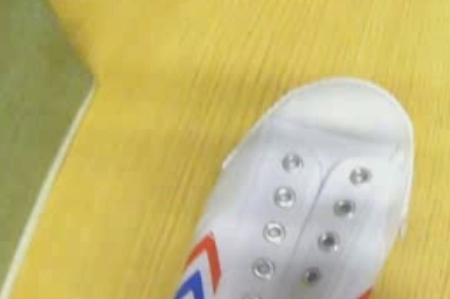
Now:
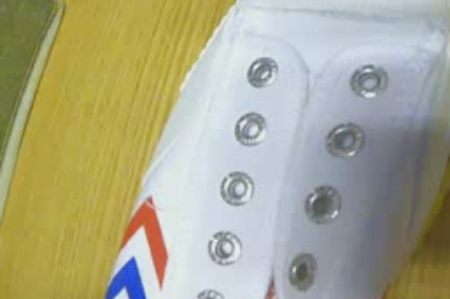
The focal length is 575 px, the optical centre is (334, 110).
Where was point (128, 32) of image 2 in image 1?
[157, 112]
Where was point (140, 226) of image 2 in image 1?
[203, 250]
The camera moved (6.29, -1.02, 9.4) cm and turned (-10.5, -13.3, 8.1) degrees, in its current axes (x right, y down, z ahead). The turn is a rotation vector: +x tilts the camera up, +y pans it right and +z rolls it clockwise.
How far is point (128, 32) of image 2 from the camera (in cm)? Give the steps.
Same point in image 1: (157, 112)
Lens distortion: too large to triangulate
Estimated depth ≈ 24.6 cm
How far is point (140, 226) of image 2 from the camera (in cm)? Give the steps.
Same point in image 1: (203, 250)
Lens distortion: too large to triangulate
Estimated depth ≈ 14.7 cm
